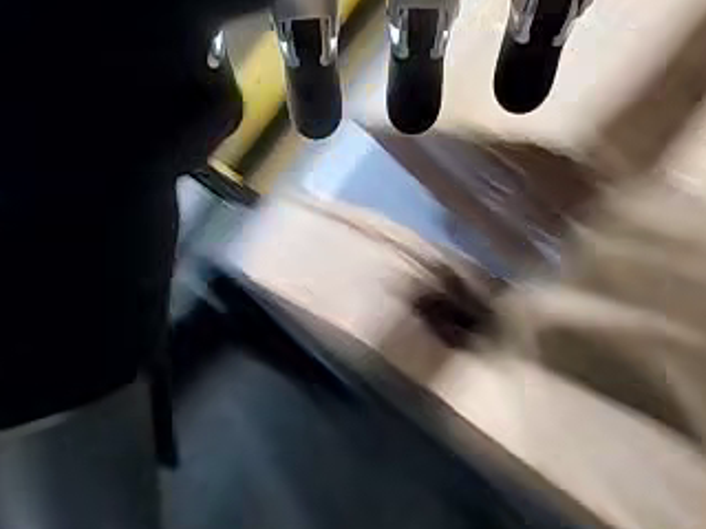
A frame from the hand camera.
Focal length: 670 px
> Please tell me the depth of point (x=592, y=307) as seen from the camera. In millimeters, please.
207 mm
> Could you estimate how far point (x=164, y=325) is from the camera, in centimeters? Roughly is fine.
9 cm
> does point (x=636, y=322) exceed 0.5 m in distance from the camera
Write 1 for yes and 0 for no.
0
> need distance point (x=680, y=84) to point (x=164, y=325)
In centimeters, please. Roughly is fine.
20 cm
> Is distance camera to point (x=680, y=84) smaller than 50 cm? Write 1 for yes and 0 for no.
1
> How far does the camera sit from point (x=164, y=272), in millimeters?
86 mm
